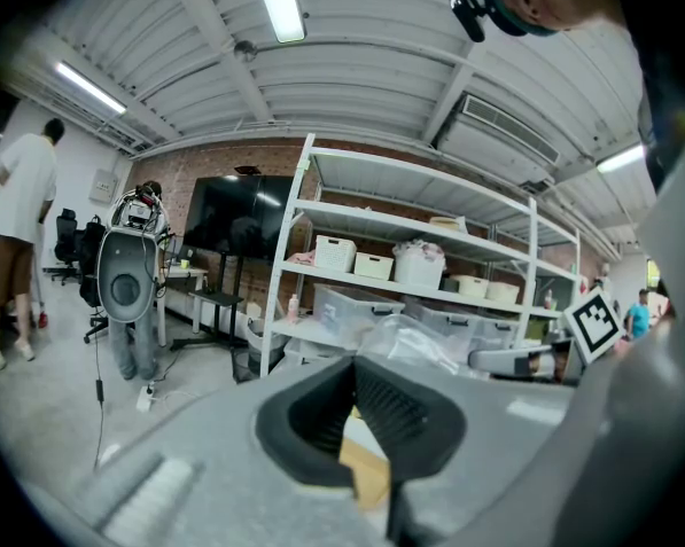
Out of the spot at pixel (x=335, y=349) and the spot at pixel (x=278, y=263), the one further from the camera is the spot at pixel (x=335, y=349).
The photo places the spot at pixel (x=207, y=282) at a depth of 1.26 m.
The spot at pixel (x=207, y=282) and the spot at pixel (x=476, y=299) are 2.09 m apart.
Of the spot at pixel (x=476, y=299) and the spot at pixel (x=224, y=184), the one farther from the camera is the spot at pixel (x=224, y=184).
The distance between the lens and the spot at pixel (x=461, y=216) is 1.56 m.
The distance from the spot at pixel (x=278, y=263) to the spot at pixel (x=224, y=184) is 1.00 m.
